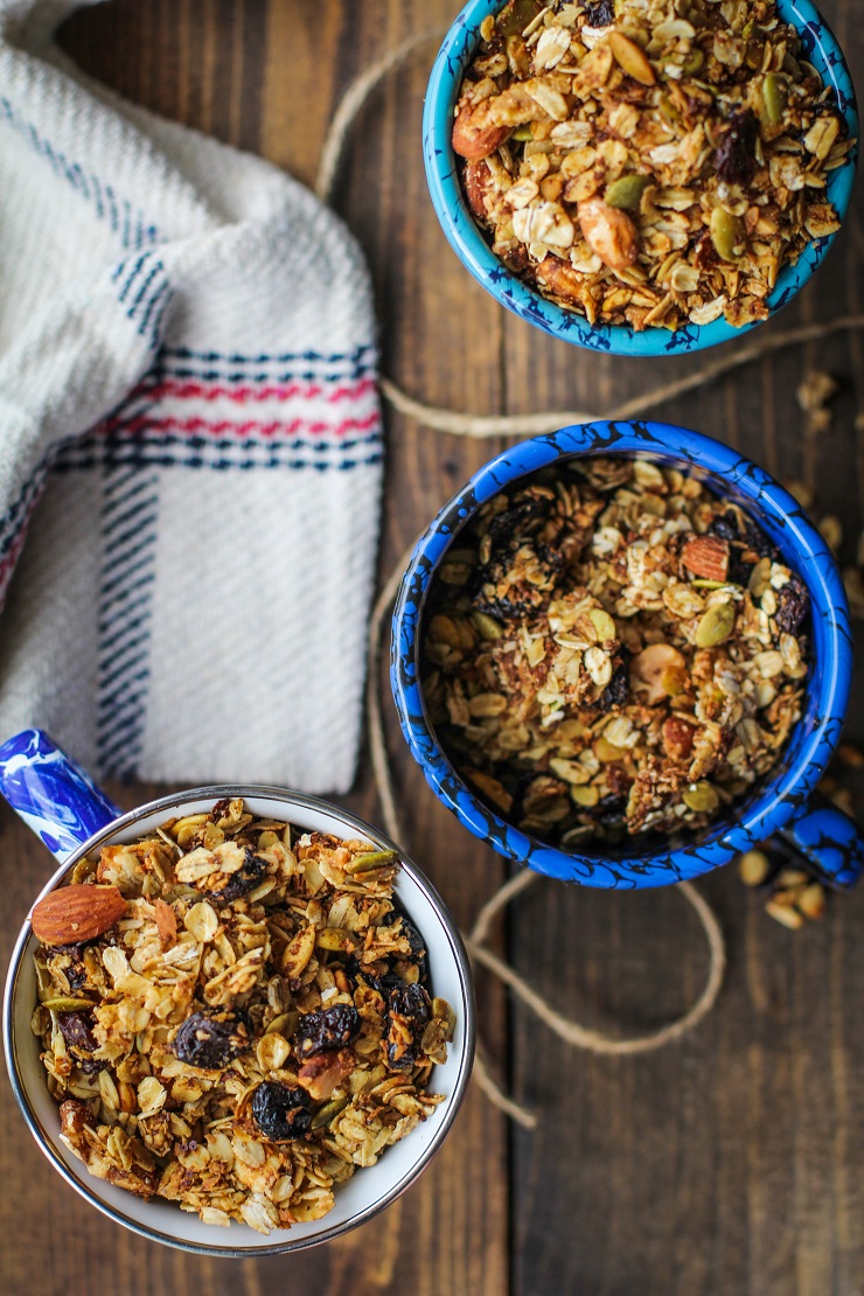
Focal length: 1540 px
- Please tell me the depth of the whole almond @ (77, 914) as seen from the camera. (Unit: cm) No need to be exact. Answer in a sentence.
- The estimated depth of the whole almond @ (77, 914) from the camera is 34 centimeters.
- please estimate depth for pixel (138, 54)
(Unit: cm) No need to be exact. Tell me briefly.
- The scene depth at pixel (138, 54) is 43 centimeters.
- Looking at this photo, what's the depth of pixel (97, 417)? (Unit: cm) No need to be exact. Tell me briefly.
- Pixel (97, 417) sits 42 centimeters from the camera.
- Can you estimate how far pixel (138, 54) is from pixel (681, 657)? (Unit: cm) No need to be exact. Answer in a sentence.
- Measured in 3D, the distance from pixel (681, 657) to pixel (138, 54) is 23 centimeters.
